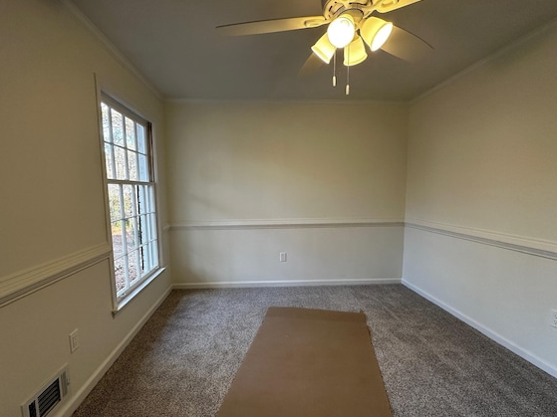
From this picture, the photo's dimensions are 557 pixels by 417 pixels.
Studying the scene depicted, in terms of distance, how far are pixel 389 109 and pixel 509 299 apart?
239 centimetres

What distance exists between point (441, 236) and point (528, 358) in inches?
47.6

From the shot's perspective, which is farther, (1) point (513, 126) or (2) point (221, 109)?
(2) point (221, 109)

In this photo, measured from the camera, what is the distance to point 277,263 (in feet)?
11.2

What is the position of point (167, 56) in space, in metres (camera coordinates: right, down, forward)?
(-0.91, -1.24, 2.14)

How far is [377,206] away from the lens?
349cm

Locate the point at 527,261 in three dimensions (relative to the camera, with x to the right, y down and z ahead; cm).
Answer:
(182, 39, 200)

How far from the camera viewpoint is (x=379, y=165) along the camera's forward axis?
3.45 meters

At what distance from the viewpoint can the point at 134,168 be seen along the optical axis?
2.49 metres

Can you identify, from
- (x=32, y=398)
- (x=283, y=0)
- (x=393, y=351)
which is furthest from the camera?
(x=393, y=351)

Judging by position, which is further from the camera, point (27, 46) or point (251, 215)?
point (251, 215)

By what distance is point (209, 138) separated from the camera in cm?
322

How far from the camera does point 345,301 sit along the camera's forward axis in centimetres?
298

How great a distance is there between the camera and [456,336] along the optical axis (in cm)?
226

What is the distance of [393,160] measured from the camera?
3470mm

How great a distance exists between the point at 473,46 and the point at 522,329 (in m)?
2.19

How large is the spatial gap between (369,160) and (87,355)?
3.40 meters

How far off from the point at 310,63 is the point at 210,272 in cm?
261

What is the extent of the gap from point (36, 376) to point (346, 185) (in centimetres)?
325

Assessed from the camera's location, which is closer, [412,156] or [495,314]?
[495,314]

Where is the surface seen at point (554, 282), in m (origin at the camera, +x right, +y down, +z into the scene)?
(1.85, 0.50, 1.84)

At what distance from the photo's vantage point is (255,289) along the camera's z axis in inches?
130

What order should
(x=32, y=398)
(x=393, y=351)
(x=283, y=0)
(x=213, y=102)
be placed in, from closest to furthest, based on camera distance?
(x=32, y=398)
(x=283, y=0)
(x=393, y=351)
(x=213, y=102)
